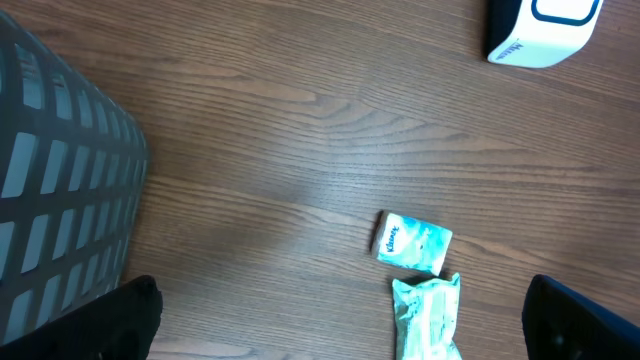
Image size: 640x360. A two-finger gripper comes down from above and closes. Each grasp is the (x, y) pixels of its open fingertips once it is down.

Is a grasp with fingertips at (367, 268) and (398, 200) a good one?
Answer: Yes

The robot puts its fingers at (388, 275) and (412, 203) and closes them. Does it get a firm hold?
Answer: Yes

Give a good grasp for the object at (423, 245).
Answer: [[397, 272], [415, 209]]

